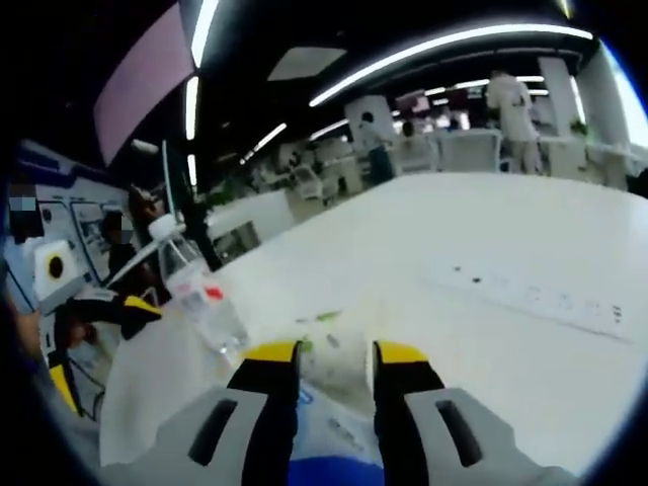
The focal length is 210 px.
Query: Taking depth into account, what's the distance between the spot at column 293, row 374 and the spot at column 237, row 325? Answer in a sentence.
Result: The direct distance between the spot at column 293, row 374 and the spot at column 237, row 325 works out to 188 millimetres.
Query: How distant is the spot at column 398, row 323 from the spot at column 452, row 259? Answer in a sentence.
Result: The distance separating the spot at column 452, row 259 and the spot at column 398, row 323 is roughly 127 millimetres.
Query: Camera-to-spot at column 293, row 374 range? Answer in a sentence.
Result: From the look of it, the spot at column 293, row 374 is 76 millimetres from the camera.
